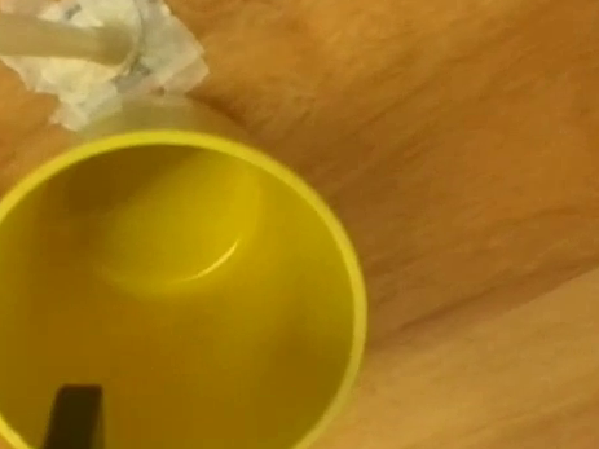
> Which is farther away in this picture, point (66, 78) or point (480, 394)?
Point (480, 394).
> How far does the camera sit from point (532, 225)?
~10.8 inches.
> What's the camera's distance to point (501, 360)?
~11.3 inches.
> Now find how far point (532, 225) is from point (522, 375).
~1.9 inches.
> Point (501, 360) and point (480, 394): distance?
~0.5 inches.
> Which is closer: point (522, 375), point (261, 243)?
Point (261, 243).
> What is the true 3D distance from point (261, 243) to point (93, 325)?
~1.9 inches.
